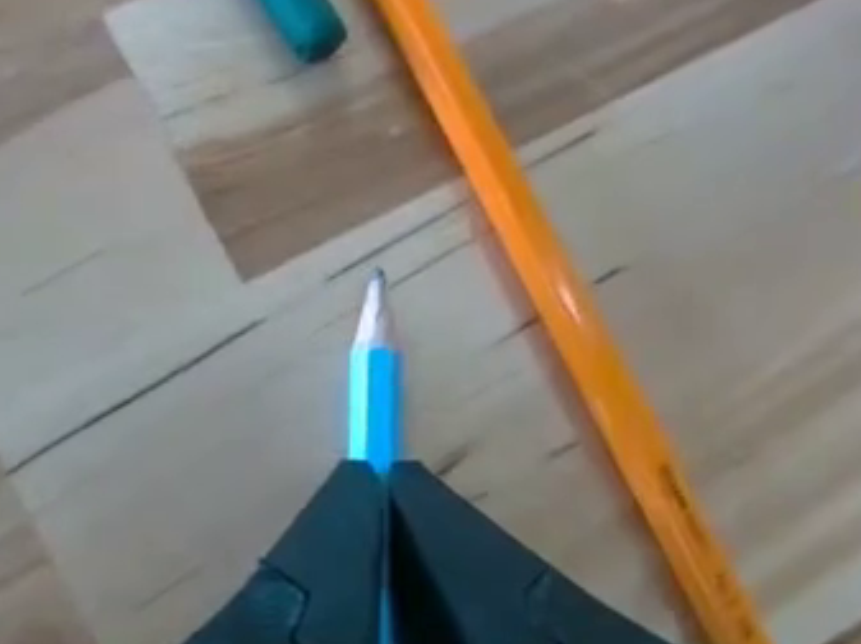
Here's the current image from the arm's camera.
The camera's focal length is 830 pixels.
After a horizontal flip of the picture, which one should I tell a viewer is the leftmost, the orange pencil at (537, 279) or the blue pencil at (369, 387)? The orange pencil.
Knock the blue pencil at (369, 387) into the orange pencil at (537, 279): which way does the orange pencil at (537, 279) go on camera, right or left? Right.
